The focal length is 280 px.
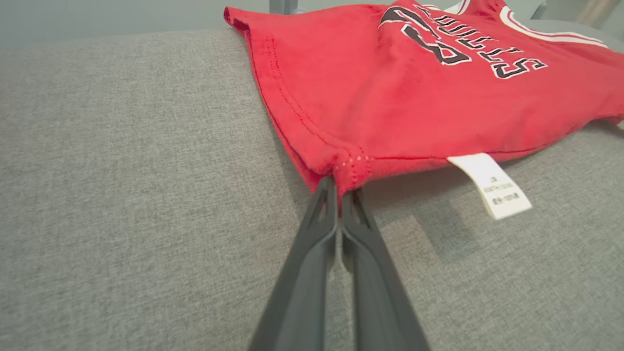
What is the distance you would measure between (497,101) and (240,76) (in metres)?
0.181

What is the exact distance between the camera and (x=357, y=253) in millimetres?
73

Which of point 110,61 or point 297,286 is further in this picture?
point 110,61

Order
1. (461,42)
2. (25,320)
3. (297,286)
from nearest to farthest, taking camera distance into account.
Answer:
(297,286) < (25,320) < (461,42)

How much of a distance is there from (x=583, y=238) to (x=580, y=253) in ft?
0.037

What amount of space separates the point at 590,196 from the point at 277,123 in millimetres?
199

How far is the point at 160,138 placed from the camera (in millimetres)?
153

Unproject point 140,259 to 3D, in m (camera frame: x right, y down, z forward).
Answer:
(-0.068, 0.033, 0.114)

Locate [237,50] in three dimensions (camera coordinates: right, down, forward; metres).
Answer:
(-0.059, -0.098, 0.222)

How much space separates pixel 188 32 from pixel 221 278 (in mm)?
215

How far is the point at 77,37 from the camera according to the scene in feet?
1.381

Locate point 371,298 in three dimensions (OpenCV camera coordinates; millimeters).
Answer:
(13, 27, 63)

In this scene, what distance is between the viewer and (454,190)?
153 mm

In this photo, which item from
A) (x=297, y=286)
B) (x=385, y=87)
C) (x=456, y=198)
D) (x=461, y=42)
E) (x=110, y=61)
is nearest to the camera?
(x=297, y=286)

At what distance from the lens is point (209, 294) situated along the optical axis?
110 millimetres

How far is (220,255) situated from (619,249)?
0.213 metres

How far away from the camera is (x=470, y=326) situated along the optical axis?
0.372 feet

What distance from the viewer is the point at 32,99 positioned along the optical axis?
0.162m

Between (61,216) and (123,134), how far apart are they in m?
0.050

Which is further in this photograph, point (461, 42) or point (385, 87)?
point (461, 42)

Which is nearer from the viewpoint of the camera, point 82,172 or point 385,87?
point 82,172

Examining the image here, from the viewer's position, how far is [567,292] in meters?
0.126

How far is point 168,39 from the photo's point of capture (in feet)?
0.739
